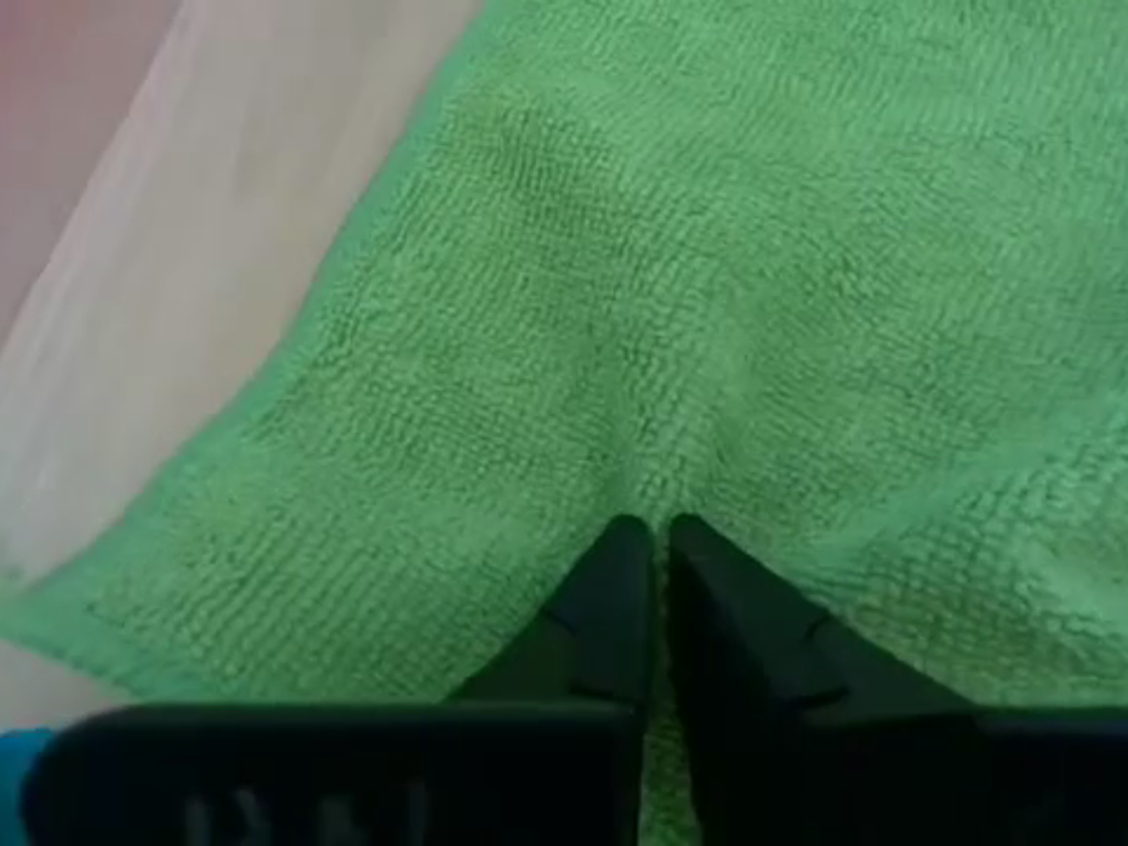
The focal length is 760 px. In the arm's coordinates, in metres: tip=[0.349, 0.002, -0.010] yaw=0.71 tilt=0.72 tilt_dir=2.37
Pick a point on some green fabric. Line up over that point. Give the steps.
Green fabric: at (835, 271)
Where the gripper would land: (653, 563)
Gap right in the image ≈ 0.031 m
Gap up in the image ≈ 0.043 m
Image right, in the arm's axes = (cos(yaw), sin(yaw)) = (cos(0.71), sin(0.71)) = (0.758, 0.652)
Image up, in the arm's axes = (-sin(yaw), cos(yaw)) = (-0.652, 0.758)
Move = gap right × image right + gap up × image up = 0.031 × (0.758, 0.652) + 0.043 × (-0.652, 0.758) = (-0.005, 0.053) m
Goal = tip + move = (0.349, 0.002) + (-0.005, 0.053) = (0.344, 0.055) m
Length of the move = √((-0.005)² + 0.053²) = 0.053 m
Lined up before moving (within 0.02 m)? 0.053 ≥ 0.02, so no
